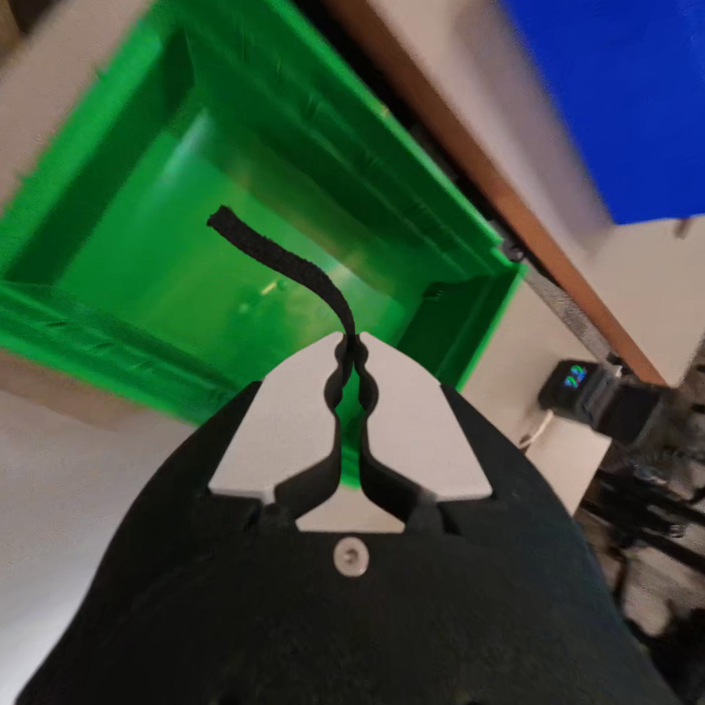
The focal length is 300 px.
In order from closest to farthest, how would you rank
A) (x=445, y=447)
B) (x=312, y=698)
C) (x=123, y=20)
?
(x=312, y=698) → (x=445, y=447) → (x=123, y=20)

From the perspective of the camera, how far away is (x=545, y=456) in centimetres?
42.0

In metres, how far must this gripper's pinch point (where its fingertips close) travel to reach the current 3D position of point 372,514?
0.265

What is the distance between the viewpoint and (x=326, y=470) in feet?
0.232

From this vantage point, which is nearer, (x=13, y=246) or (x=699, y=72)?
(x=13, y=246)

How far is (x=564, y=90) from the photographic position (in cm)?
28.0

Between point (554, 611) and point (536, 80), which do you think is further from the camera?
point (536, 80)

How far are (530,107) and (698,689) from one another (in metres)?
2.057

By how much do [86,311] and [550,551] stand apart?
27.5 cm

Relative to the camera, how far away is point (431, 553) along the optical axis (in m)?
0.051

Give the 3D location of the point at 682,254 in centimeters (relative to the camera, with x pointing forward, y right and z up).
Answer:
(40.4, 45.0, 13.4)

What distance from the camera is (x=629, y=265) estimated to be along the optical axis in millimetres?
368

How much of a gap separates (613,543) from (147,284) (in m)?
2.546

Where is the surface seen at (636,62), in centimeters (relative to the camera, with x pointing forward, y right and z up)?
(23.1, 22.2, 22.7)

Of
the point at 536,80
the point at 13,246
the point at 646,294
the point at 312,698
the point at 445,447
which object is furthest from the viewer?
the point at 646,294

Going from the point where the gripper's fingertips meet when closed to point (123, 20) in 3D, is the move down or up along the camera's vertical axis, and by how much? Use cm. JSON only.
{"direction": "up", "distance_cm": 22.4}

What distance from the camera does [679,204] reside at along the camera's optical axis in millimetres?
286

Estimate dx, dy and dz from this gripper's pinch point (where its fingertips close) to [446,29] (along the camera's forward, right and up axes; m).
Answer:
(0.099, 0.078, 0.260)

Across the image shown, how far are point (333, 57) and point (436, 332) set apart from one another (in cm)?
20.2

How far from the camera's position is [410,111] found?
0.279 meters

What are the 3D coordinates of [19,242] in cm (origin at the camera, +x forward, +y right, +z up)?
(16.6, -18.7, 6.2)

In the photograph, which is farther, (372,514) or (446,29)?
(372,514)

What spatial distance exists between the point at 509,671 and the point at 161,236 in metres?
0.287

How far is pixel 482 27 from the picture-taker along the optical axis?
0.256 meters

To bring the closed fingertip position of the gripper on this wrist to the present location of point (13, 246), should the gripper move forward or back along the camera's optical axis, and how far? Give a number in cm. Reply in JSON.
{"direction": "forward", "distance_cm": 2.0}

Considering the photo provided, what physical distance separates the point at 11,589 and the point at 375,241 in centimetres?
40.9

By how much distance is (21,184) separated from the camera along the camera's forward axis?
0.164m
